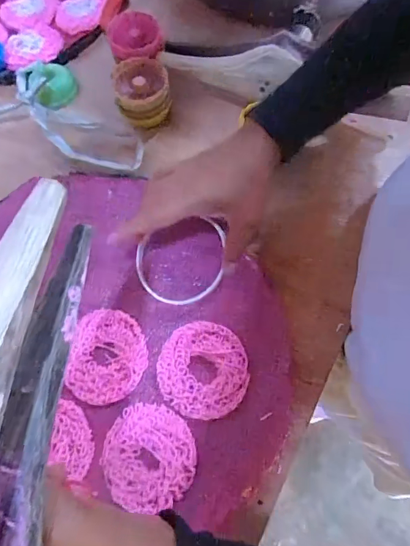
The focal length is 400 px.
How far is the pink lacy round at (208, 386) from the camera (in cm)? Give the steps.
Endpoints: (203, 320), (203, 420)
Actual span ≈ 8.9 cm
Span in pixels = 420 - 320 = 100 px
Distance from the camera = focal length * actual span / span in pixels = 400 * 8.9 / 100 = 35.6 cm
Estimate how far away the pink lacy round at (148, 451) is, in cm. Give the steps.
Endpoints: (148, 403), (148, 514)
Actual span ≈ 9.2 cm
Span in pixels = 514 - 403 = 111 px
Distance from the camera = focal length * actual span / span in pixels = 400 * 9.2 / 111 = 33.2 cm
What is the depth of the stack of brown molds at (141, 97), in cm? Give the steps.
Endpoints: (141, 57), (141, 129)
Actual span ≈ 8.3 cm
Span in pixels = 129 - 57 = 72 px
Distance from the camera = focal length * actual span / span in pixels = 400 * 8.3 / 72 = 46.1 cm
